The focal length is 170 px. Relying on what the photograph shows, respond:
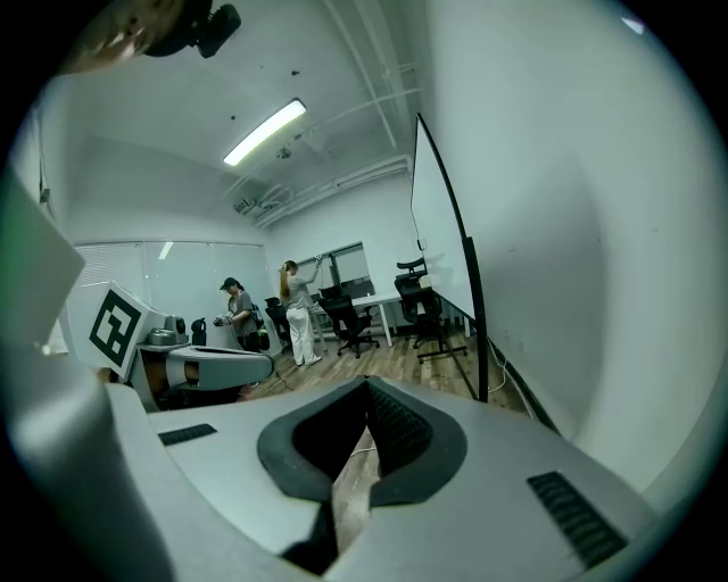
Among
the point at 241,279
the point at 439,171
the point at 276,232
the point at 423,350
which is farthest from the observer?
the point at 276,232

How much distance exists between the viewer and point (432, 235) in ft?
3.437

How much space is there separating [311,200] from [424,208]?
275.3cm

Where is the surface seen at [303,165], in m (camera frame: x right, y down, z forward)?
(-1.239, -2.479, 2.868)

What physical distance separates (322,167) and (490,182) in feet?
10.600

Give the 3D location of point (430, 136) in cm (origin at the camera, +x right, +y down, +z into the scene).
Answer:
(25.9, -61.0, 52.5)

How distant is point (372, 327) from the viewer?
3.320 m

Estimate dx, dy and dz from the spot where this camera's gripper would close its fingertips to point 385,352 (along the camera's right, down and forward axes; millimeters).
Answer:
(283, 842, 2239)

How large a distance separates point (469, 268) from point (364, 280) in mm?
2808

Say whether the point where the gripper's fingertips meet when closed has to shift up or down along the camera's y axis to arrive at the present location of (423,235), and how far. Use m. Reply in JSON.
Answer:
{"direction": "up", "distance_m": 0.520}

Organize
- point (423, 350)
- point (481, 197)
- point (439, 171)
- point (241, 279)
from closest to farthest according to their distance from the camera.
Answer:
point (439, 171) < point (481, 197) < point (423, 350) < point (241, 279)

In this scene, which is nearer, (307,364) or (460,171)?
(460,171)

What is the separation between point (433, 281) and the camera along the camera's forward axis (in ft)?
4.659

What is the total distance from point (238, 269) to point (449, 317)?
402.8 cm

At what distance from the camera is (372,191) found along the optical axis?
9.844 ft

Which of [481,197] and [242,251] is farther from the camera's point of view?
[242,251]

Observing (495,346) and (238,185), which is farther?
(238,185)

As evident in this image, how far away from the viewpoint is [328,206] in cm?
327.1

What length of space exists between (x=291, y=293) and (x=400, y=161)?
2.879 metres

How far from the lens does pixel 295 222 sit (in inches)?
139.31

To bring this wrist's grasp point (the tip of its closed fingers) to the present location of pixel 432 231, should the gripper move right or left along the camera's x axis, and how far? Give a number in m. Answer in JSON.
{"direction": "right", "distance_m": 0.426}

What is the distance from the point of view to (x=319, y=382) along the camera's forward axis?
6.255ft

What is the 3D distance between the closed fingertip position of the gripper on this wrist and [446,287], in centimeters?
103.0

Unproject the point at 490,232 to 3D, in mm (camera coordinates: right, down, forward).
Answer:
(1064, -489, 1232)

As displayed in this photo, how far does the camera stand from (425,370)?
1.675 meters

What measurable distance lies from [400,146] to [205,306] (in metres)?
4.517

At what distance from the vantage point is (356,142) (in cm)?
258.3
